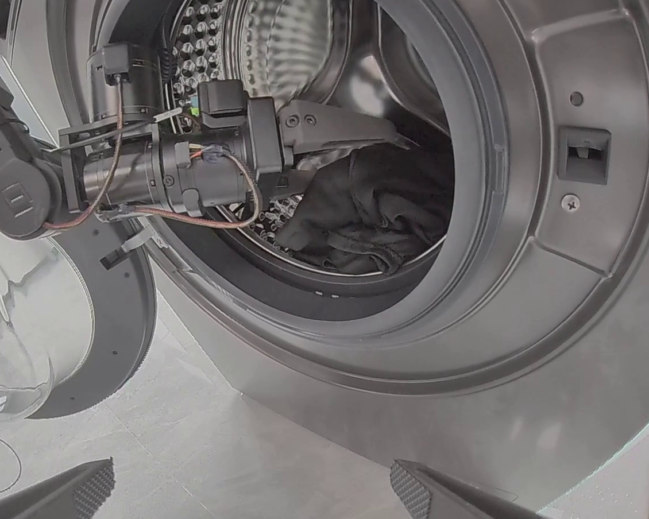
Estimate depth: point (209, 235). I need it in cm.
It's 33.5 cm away.
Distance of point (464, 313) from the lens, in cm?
Point (464, 313) sits about 18.1 cm away.
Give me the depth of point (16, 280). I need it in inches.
About 8.7 in.
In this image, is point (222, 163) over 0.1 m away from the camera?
yes
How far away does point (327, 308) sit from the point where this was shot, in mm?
293 mm, roughly.
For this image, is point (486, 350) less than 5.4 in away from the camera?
no
